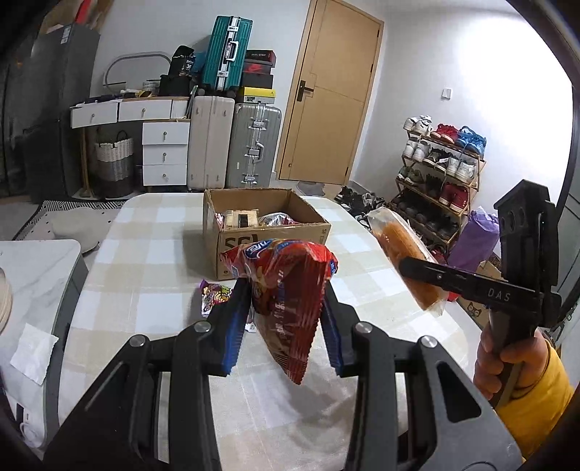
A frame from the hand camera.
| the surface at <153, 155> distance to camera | 1609 mm |
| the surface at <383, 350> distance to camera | 61 mm |
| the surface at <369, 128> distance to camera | 2917 mm |
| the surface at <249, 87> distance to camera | 1659 mm |
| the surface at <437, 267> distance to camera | 160 mm |
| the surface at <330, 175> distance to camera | 3138 mm |
